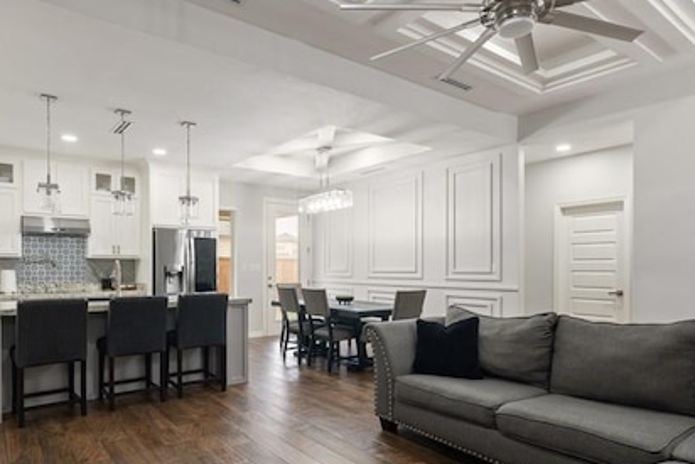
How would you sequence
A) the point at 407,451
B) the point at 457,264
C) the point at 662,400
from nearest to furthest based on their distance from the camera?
1. the point at 662,400
2. the point at 407,451
3. the point at 457,264

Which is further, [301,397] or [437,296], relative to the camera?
[437,296]

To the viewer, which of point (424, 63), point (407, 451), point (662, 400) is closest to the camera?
point (662, 400)

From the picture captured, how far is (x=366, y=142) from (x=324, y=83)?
2.84 metres

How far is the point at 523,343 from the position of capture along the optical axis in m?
2.99

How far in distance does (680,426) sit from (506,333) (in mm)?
1081

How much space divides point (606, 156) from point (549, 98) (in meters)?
1.47

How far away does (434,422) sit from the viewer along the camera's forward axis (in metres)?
2.85

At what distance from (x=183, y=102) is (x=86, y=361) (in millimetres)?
2418

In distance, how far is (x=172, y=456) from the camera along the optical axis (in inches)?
109

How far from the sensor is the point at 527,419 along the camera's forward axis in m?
2.36

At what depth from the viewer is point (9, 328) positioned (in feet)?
11.7

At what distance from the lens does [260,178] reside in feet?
24.4

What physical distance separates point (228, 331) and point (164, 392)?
34.1 inches

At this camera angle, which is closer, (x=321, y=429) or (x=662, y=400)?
(x=662, y=400)

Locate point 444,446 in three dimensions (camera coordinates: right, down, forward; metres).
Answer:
(0.63, 1.41, 2.98)

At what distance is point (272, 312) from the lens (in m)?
8.08

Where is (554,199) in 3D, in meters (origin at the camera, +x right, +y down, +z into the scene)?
(2.69, -0.39, 6.27)

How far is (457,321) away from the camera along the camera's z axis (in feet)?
10.8

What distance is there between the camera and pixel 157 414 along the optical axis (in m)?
3.57

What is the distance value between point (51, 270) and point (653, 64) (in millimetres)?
7006

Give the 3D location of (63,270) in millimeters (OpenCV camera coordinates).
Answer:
(-3828, 534, 6054)

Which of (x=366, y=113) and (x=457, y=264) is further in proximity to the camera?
(x=457, y=264)
